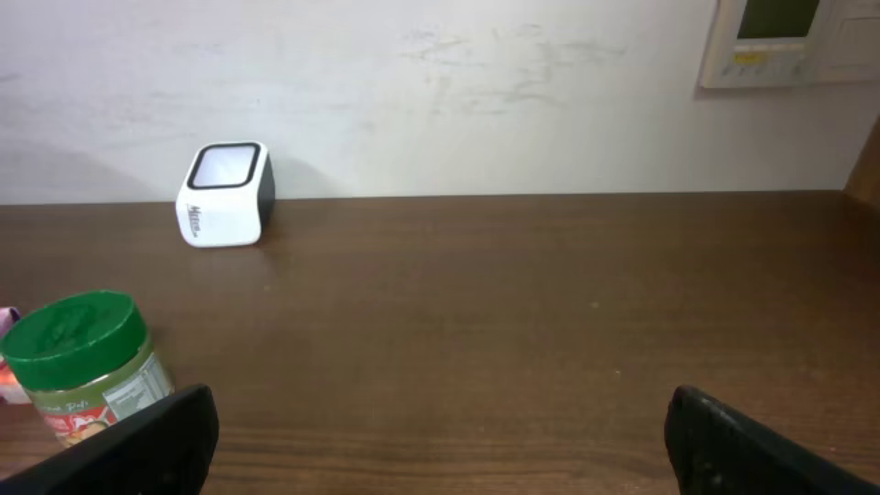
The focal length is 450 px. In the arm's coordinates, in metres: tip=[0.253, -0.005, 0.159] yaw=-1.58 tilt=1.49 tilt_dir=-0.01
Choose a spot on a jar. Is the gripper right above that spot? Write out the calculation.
Jar: pixel (77, 345)
Spot straight below the gripper: below the image
Error right in the image: about -0.202 m
Error up in the image: about 0.120 m
Image right, in the arm's axes = (cos(yaw), sin(yaw)) = (cos(-1.58), sin(-1.58)) = (-0.009, -1.000)
Image up, in the arm's axes = (-sin(yaw), cos(yaw)) = (1.000, -0.009)
Move = error right * image right + error up * image up = -0.202 * (-0.009, -1.000) + 0.120 * (1.000, -0.009) = (0.122, 0.201) m
New position = tip + move = (0.253, -0.005) + (0.122, 0.201) = (0.375, 0.196) m
Distance to move = sqrt(0.122^2 + 0.201^2) = 0.235 m
Lined up (within 0.02 m)? 0.235 >= 0.02, so no
